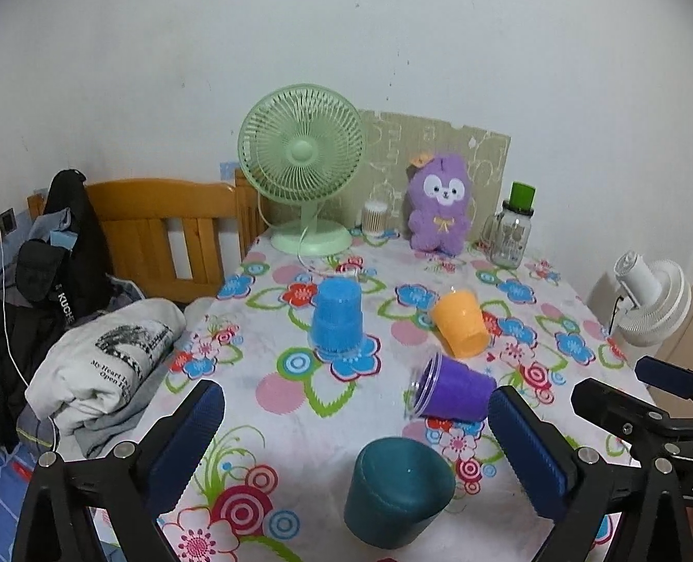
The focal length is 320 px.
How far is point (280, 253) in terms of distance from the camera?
24.94 inches

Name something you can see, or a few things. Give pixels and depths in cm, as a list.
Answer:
- flower-print cloth table (298, 396): 33.5 cm

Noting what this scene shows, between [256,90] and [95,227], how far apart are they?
0.59m

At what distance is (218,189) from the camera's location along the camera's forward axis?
2.293 feet

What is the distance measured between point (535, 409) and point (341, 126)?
19.89 inches

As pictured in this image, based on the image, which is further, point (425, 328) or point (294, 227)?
point (294, 227)

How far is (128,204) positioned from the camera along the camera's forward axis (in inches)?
28.29

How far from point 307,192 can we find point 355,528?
49.9 centimetres

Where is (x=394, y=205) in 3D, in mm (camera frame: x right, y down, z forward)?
(115, -183, 747)

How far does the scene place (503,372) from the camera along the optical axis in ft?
1.24

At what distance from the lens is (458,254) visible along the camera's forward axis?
68.6 centimetres

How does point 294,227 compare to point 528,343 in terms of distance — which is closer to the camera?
point 528,343

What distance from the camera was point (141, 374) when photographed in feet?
1.49

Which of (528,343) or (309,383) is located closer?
(309,383)

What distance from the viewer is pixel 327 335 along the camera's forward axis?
385 mm

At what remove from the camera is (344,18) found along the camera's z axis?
0.52 m

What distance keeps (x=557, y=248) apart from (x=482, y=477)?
0.76m

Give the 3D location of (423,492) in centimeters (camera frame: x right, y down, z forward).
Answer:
(4.5, 12.3, 15.2)
